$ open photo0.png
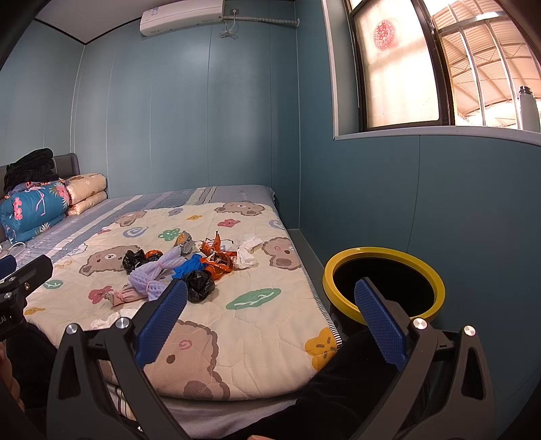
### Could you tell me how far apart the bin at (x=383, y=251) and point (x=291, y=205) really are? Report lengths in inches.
63.0 inches

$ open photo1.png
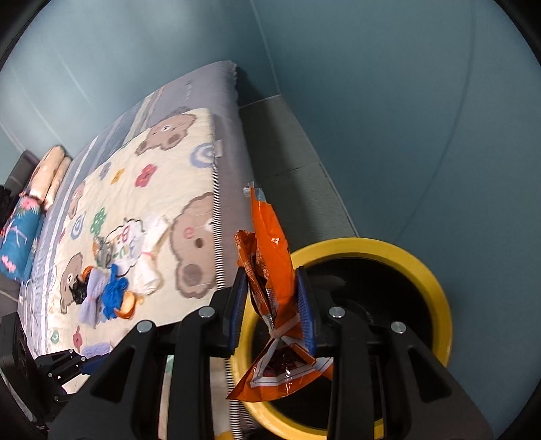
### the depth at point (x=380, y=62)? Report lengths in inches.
9.9 inches

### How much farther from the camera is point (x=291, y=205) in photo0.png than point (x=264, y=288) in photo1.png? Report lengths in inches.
76.4 inches

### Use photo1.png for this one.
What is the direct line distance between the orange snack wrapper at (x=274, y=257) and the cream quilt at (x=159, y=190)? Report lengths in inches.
16.7 inches

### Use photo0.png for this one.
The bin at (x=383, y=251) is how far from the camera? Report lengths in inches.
18.8 inches

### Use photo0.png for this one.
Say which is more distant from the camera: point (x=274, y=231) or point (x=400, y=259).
Point (x=274, y=231)

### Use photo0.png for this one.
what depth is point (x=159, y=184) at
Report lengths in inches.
72.8 inches

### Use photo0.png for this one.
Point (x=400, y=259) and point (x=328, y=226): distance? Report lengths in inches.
34.2 inches

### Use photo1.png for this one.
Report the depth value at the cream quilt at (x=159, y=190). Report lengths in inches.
17.1 inches

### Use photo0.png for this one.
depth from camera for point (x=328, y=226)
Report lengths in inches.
51.8 inches

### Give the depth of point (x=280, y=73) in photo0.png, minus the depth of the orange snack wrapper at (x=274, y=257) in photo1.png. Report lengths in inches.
59.7 inches

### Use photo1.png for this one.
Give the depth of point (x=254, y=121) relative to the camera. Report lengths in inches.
54.5 inches

